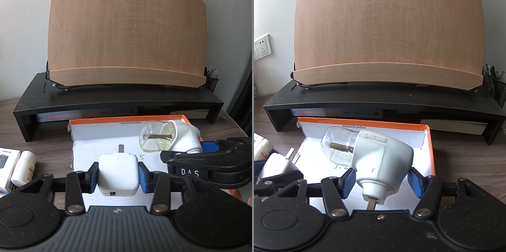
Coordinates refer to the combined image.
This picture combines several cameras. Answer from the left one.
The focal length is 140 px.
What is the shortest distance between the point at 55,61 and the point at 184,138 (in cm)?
26.3

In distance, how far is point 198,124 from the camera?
36.2cm

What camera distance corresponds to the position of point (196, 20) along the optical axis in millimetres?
270

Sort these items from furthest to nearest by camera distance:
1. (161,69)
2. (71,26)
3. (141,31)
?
1. (161,69)
2. (141,31)
3. (71,26)

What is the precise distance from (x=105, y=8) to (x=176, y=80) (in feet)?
0.736

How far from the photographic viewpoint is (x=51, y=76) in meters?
0.235

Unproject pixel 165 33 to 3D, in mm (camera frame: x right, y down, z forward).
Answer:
(90, -209, 271)

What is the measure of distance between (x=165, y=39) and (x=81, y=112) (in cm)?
24.9

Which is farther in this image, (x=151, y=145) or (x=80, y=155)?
(x=80, y=155)

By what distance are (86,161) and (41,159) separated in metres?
0.082

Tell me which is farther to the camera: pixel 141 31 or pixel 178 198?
pixel 141 31

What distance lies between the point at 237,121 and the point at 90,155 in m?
0.836

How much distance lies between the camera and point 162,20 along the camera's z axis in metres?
0.255

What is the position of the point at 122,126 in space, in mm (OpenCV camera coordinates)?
(-6, 1, 265)

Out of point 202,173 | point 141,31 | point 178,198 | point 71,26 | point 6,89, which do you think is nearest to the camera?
point 202,173

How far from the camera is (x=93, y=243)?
0.037m

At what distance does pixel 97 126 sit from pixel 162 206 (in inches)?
8.09

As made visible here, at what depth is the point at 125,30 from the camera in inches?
9.78

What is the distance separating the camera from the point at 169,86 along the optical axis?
320 millimetres

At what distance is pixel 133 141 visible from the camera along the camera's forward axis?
0.912ft

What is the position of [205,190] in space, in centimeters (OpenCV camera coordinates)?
(5.1, 4.0, 7.6)

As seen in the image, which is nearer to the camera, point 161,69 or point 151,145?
point 151,145

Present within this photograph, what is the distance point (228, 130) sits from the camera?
36.5 centimetres
